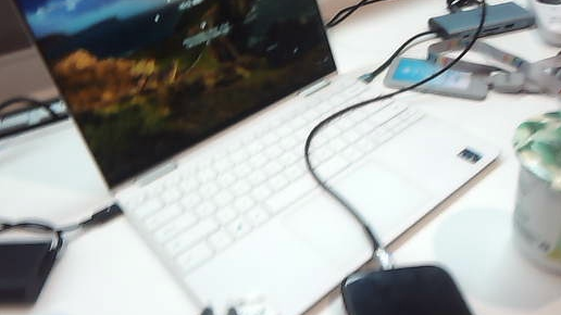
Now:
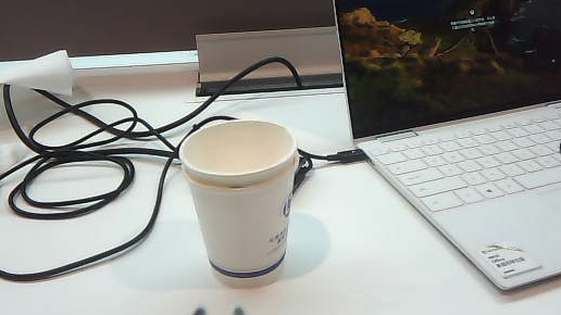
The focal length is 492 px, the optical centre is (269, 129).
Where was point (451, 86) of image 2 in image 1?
[201, 104]
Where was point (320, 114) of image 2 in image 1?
[75, 158]
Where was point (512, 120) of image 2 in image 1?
[266, 123]
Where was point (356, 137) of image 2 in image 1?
[113, 185]
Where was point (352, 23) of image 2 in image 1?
[70, 71]
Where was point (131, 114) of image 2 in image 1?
out of view
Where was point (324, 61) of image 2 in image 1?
hidden
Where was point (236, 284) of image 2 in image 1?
out of view
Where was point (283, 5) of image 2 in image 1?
[14, 22]
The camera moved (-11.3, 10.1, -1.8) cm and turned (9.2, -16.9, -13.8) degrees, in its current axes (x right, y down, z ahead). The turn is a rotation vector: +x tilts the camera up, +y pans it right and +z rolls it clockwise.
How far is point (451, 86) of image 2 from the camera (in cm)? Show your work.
Match in image 1: (201, 104)
Lens distortion: small
With the camera's turn undone = (201, 104) rotated by (-9.2, 16.9, 13.8) degrees = (344, 185)
Shift in x = 344 − 451 = -107 px
Pixels from centre = 344 − 269 = 75 px
Depth = (focal length × move right − pixels from centre × move ahead) / shift = (492 × (-11.3) − 75 × (-1.8)) / (-107) = (-5559.6 − (-135)) / (-107) = -5424.6 / (-107) = 50.7 cm
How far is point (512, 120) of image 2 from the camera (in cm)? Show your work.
Match in image 1: (266, 123)
Lens distortion: small
With the camera's turn undone = (266, 123) rotated by (-9.2, 16.9, 13.8) degrees = (407, 221)
Shift in x = 407 − 512 = -105 px
Pixels from centre = 407 − 269 = 138 px
Depth = (focal length × move right − pixels from centre × move ahead) / shift = (492 × (-11.3) − 138 × (-1.8)) / (-105) = (-5559.6 − (-248.4)) / (-105) = -5311.2 / (-105) = 50.6 cm
